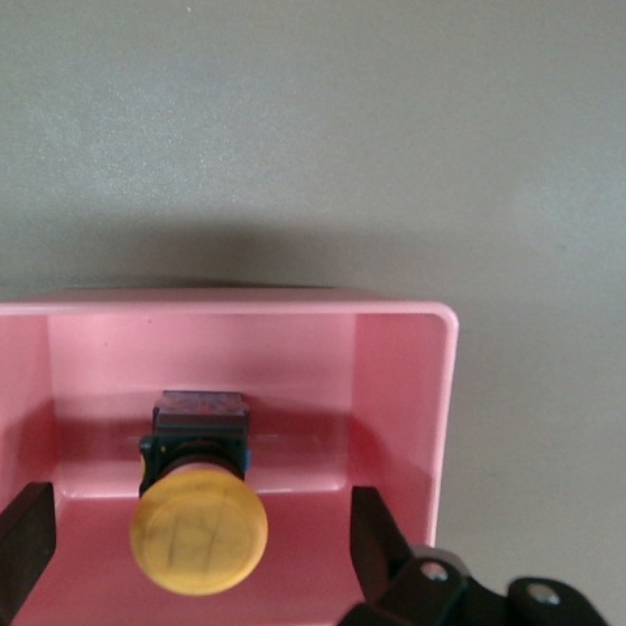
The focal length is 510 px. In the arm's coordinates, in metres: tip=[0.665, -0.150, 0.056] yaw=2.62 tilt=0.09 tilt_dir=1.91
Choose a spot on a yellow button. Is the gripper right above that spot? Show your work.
Yellow button: at (198, 528)
Going straight down, the gripper lands at: (207, 498)
Error right in the image: about -0.002 m
Error up in the image: about 0.007 m, after correcting for the viewing angle (in raw pixels, the point is below the landing spot)
Image right, in the arm's axes = (cos(yaw), sin(yaw)) = (cos(2.62), sin(2.62)) = (-0.867, 0.498)
Image up, in the arm's axes = (-sin(yaw), cos(yaw)) = (-0.498, -0.867)
Move = error right * image right + error up * image up = -0.002 * (-0.867, 0.498) + 0.007 * (-0.498, -0.867) = (-0.002, -0.007) m
Target = tip + move = (0.665, -0.150) + (-0.002, -0.007) = (0.663, -0.157) m
Length of the move = sqrt((-0.002)^2 + (-0.007)^2) = 0.007 m
Lined up (within 0.02 m)? 0.007 < 0.02, so yes
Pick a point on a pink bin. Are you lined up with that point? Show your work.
Pink bin: at (52, 378)
Going straight down, the gripper lands at: (207, 498)
Error right in the image: about -0.061 m
Error up in the image: about 0.027 m
Image right, in the arm's axes = (cos(yaw), sin(yaw)) = (cos(2.62), sin(2.62)) = (-0.867, 0.498)
Image up, in the arm's axes = (-sin(yaw), cos(yaw)) = (-0.498, -0.867)
Move = error right * image right + error up * image up = -0.061 * (-0.867, 0.498) + 0.027 * (-0.498, -0.867) = (0.039, -0.054) m
Target = tip + move = (0.665, -0.150) + (0.039, -0.054) = (0.704, -0.204) m
Length of the move = sqrt(0.039^2 + (-0.054)^2) = 0.067 m
Lined up (within 0.02 m)? 0.067 >= 0.02, so no
